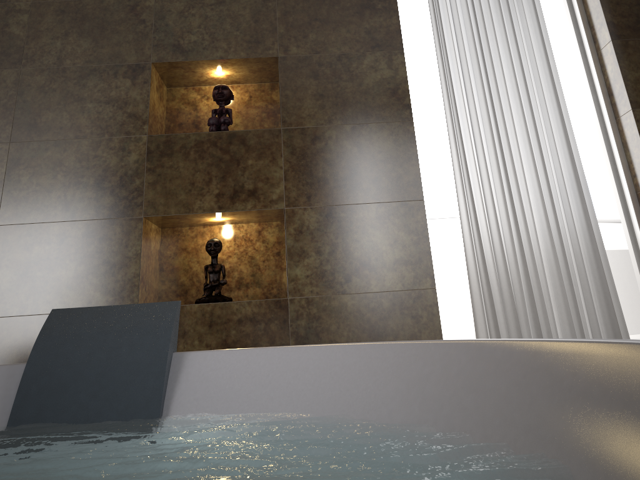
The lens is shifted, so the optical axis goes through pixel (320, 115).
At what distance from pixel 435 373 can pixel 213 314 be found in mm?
1372

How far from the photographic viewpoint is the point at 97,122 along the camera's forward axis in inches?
93.7

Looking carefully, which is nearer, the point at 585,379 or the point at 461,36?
the point at 585,379

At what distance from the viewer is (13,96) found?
2417 millimetres

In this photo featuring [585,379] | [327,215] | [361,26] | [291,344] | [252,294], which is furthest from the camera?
[361,26]

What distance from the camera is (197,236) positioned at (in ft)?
8.17

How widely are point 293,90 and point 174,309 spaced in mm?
1270

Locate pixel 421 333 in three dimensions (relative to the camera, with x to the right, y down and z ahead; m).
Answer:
(0.39, 0.84, 2.09)

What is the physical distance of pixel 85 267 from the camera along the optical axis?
216 cm

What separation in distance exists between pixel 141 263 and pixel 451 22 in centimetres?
175

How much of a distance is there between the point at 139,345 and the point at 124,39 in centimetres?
162

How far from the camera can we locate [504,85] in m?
2.44

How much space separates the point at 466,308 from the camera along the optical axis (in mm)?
4467

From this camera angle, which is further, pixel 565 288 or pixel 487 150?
pixel 487 150

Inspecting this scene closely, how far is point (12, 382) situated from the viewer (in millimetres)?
1238

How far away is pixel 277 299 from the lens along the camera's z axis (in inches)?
83.7

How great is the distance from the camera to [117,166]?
231cm

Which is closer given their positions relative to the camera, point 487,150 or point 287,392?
point 287,392

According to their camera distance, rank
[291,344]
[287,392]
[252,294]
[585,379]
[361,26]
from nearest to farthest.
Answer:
[585,379] → [287,392] → [291,344] → [252,294] → [361,26]

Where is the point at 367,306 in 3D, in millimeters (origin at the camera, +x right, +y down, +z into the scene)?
(186, 750, 2124)

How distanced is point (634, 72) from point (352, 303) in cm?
168

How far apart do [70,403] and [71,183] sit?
1.25 meters

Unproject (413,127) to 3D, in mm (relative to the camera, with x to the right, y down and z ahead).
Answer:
(415, 51, 2402)
